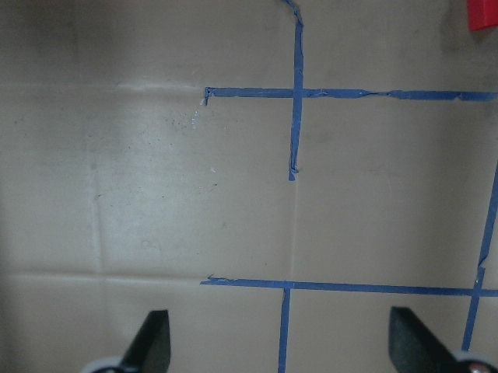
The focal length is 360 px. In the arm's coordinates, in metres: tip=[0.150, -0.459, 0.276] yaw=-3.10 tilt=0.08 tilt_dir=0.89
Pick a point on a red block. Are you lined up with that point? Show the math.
Red block: pixel (481, 12)
Where the gripper would land: (273, 193)
Error right in the image ≈ 0.209 m
Error up in the image ≈ 0.189 m
Image right, in the arm's axes = (cos(yaw), sin(yaw)) = (cos(-3.10), sin(-3.10)) = (-0.999, -0.042)
Image up, in the arm's axes = (-sin(yaw), cos(yaw)) = (0.042, -0.999)
Move = error right × image right + error up × image up = 0.209 × (-0.999, -0.042) + 0.189 × (0.042, -0.999) = (-0.201, -0.198) m
Target = tip + move = (0.150, -0.459) + (-0.201, -0.198) = (-0.051, -0.657) m
Distance to move = √((-0.201)² + (-0.198)²) = 0.282 m
Lined up (within 0.02 m)? 0.282 ≥ 0.02, so no
